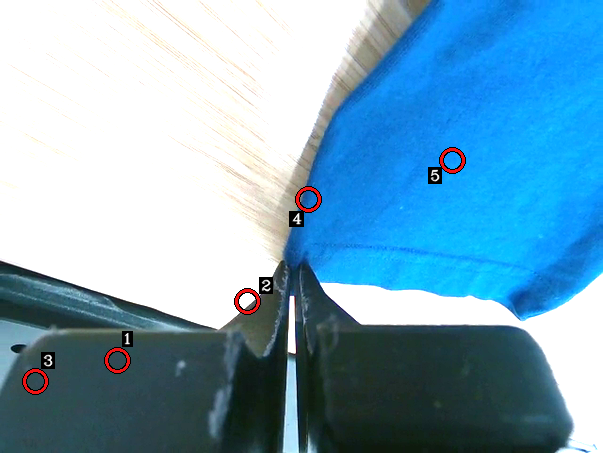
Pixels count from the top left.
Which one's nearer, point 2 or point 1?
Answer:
point 1
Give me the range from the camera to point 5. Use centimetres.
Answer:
13.6
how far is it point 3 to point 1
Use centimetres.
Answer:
0.7
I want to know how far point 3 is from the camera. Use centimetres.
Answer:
3.1
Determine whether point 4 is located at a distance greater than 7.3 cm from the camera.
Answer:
yes
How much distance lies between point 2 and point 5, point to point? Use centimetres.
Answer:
10.1
